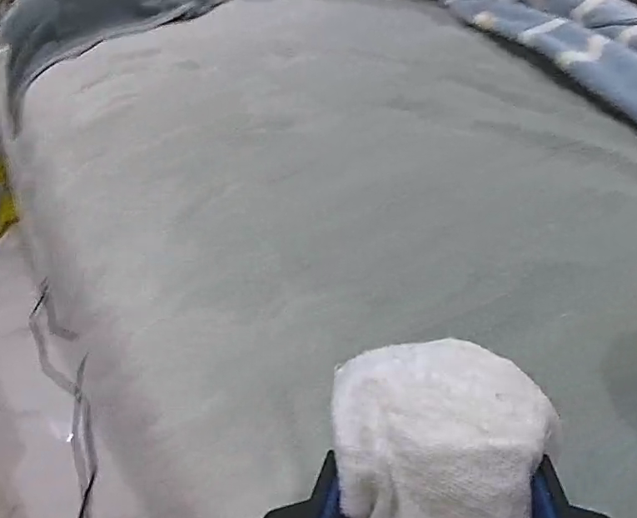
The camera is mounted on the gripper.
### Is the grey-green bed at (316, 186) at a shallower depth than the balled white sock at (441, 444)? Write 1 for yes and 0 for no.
0

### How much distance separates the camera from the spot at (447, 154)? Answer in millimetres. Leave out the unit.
338

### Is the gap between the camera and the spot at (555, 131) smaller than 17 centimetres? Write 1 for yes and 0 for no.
0

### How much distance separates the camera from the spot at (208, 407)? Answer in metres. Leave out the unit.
0.212

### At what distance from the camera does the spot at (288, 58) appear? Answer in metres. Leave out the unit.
0.516

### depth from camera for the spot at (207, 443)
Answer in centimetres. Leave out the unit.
20.3

